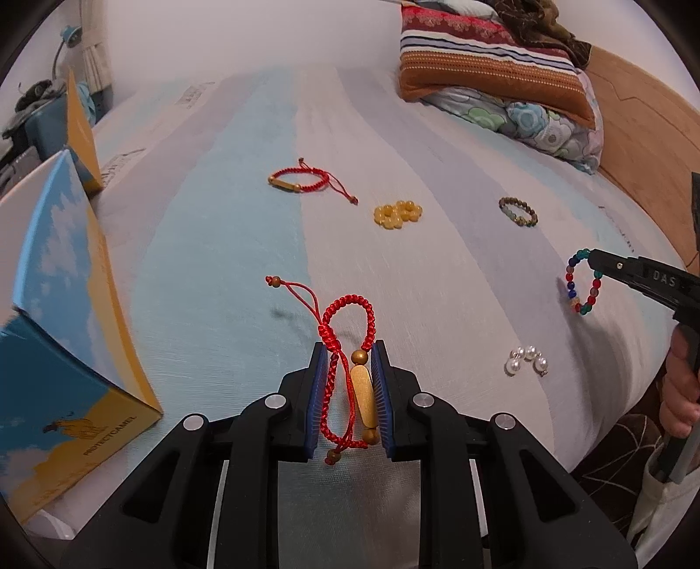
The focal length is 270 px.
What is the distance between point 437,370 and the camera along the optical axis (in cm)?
16.1

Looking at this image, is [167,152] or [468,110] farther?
[468,110]

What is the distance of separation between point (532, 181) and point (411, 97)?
20.90 inches

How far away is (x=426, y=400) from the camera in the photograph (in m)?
0.074

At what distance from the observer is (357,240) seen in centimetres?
22.7

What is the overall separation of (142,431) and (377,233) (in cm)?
23.9

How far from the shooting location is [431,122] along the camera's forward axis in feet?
1.828

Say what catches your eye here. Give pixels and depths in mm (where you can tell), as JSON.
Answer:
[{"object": "striped bedsheet", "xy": [219, 272], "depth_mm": 192}, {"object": "yellow bead bracelet", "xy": [396, 213]}, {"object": "red cord bracelet", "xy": [348, 346]}, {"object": "wooden headboard", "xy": [648, 131]}]

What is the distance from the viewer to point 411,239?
237 millimetres

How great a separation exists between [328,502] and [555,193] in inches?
22.70

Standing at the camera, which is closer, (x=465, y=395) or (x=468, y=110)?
(x=465, y=395)

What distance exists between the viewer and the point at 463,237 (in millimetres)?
249

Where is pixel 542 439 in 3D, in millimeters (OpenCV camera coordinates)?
(137, 107, 129)

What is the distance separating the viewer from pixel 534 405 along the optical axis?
145 millimetres

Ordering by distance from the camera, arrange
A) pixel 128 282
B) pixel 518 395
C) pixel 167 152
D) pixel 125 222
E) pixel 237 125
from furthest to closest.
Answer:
pixel 237 125, pixel 167 152, pixel 125 222, pixel 128 282, pixel 518 395

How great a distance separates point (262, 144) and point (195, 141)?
154 millimetres

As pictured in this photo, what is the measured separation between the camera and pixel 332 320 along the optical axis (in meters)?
0.177

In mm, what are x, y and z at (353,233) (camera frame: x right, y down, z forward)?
(5, -47, 232)
